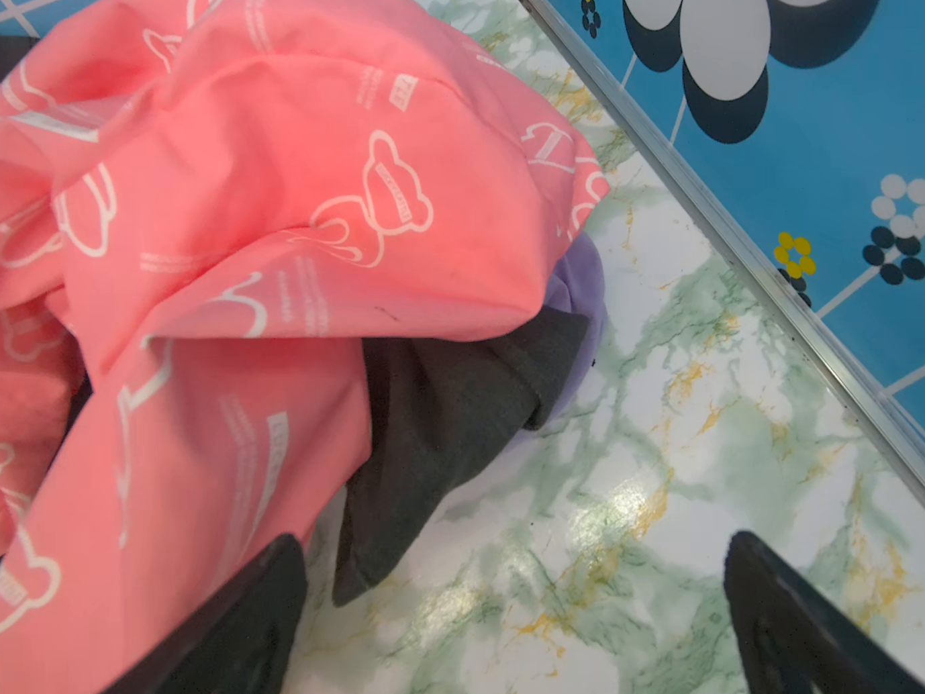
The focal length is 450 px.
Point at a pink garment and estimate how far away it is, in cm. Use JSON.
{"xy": [254, 172], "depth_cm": 14.7}
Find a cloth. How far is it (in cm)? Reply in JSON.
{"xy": [456, 397], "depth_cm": 14.8}
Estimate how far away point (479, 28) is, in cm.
39.2
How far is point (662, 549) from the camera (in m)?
0.225
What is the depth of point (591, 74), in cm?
42.4
